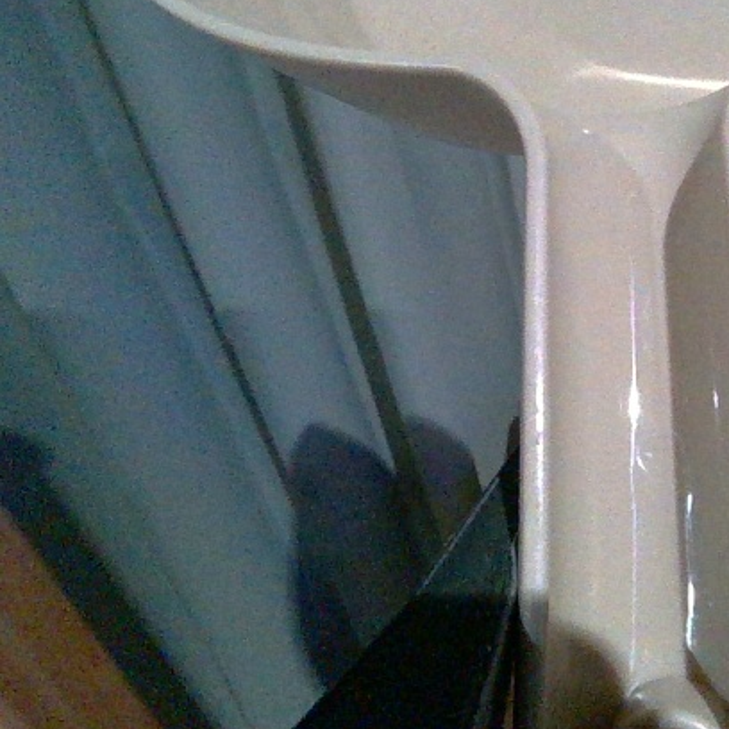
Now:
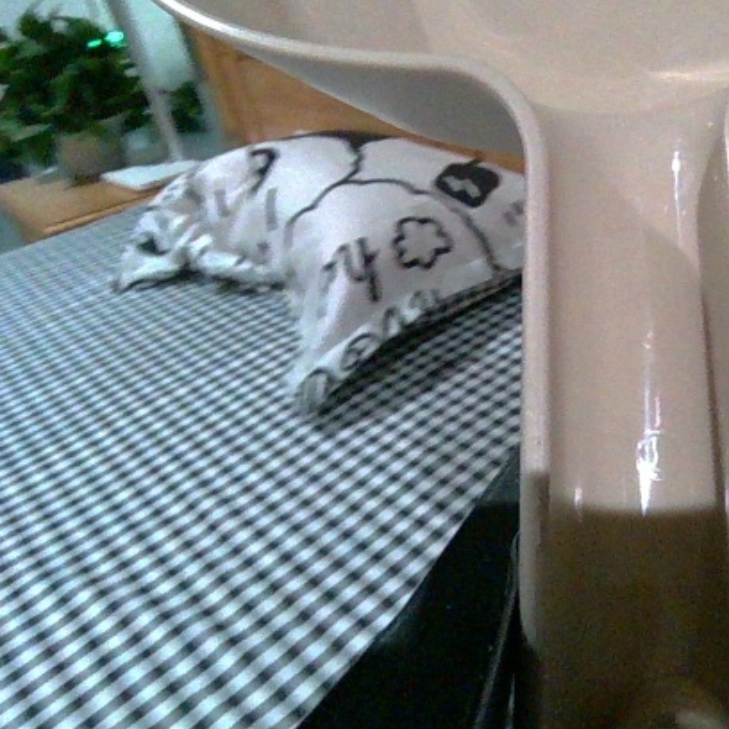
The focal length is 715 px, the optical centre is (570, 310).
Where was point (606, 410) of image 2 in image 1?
moved
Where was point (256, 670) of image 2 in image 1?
out of view
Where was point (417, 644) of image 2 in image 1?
on the gripper
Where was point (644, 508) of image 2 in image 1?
moved
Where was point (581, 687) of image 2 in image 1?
on the gripper
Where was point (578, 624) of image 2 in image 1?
on the gripper
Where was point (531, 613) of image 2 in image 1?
on the gripper
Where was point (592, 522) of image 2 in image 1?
moved
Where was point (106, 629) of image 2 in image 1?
out of view
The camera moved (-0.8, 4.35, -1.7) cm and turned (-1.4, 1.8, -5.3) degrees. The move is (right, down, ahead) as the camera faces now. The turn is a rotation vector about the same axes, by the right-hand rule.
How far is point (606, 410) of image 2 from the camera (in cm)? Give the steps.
In image 1: it moved, so can't triangulate
Depth ≈ 8.8 cm
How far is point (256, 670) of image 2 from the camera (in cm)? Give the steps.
In image 1: out of view, so can't triangulate
Depth ≈ 43.1 cm
